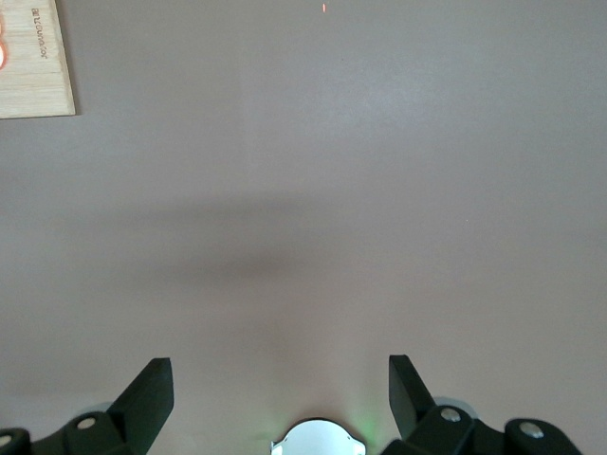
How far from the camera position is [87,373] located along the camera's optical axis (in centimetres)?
72.2

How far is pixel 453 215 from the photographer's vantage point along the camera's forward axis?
2.061 feet

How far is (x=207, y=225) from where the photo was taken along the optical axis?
2.117 ft

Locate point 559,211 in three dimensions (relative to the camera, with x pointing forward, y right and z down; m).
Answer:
(0.621, 0.432, -0.029)

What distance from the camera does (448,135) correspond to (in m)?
0.598

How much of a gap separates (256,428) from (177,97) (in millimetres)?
648

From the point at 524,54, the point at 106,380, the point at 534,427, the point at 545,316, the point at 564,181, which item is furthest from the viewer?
the point at 106,380

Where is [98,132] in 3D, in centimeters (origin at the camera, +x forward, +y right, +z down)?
(61.3, -35.0, -16.3)

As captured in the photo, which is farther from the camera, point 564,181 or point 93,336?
point 93,336

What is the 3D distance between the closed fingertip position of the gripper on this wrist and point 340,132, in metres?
0.495

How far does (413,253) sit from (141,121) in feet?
1.690

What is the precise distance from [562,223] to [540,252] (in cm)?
6.1

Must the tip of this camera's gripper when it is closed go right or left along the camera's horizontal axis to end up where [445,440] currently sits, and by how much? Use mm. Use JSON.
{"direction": "right", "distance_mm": 47}

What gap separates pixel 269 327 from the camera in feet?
2.255

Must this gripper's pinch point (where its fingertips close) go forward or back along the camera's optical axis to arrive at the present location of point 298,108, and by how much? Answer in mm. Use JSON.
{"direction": "forward", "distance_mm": 432}

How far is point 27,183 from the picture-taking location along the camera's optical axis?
0.636 metres

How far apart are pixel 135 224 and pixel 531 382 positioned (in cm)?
79.6

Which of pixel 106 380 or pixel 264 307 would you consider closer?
pixel 264 307

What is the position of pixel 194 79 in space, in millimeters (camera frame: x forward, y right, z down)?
(590, -179, -242)

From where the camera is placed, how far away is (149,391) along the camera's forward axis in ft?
0.417

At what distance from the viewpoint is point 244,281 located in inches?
26.28

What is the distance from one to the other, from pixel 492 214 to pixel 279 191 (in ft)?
1.205

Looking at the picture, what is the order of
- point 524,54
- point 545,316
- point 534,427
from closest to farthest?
point 534,427, point 524,54, point 545,316

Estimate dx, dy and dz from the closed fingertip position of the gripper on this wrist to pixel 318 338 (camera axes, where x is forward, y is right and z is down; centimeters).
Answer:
(52.6, 3.4, 14.7)

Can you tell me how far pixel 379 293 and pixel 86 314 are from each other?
55.3 cm

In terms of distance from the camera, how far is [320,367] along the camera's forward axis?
70.3 cm
